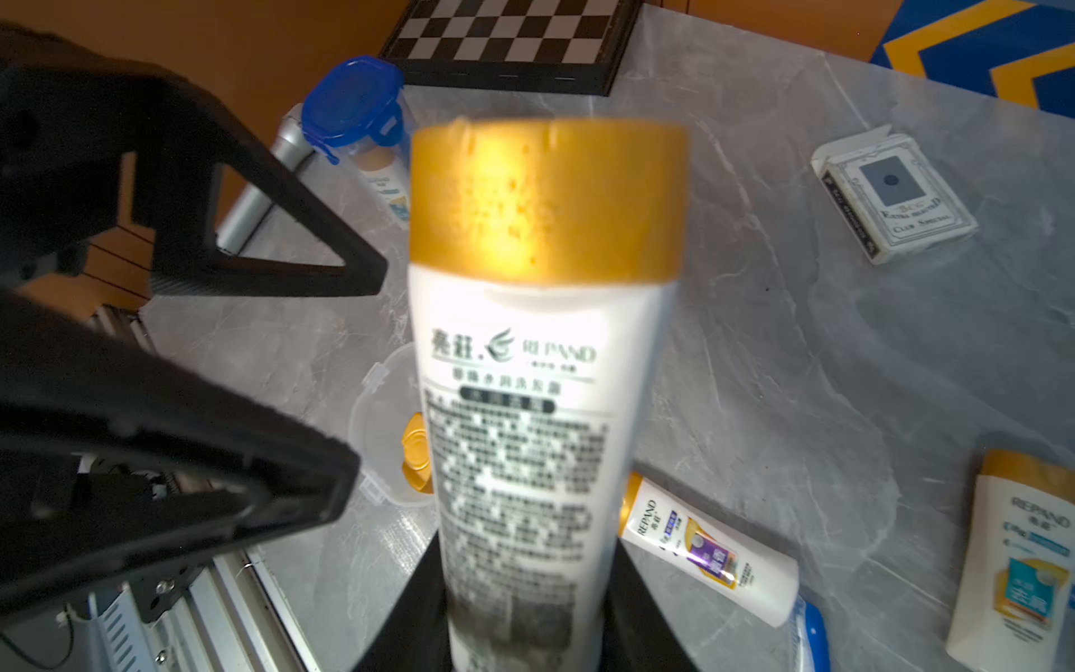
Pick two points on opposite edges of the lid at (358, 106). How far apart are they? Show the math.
Physical size ≈ 8.4 cm
Opposite edges: (302, 124), (398, 94)
Apparent size = √((398 - 302)² + (124 - 94)²) = 101 px
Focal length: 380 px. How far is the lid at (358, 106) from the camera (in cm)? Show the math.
Depth = focal length · physical size / apparent size = 380 · 8.4 / 101 = 31.6 cm
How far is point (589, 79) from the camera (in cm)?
41.8
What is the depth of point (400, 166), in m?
0.33
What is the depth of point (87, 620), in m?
0.35
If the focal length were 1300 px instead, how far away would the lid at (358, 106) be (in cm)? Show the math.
Depth = focal length · physical size / apparent size = 1300 · 8.4 / 101 = 108.1 cm
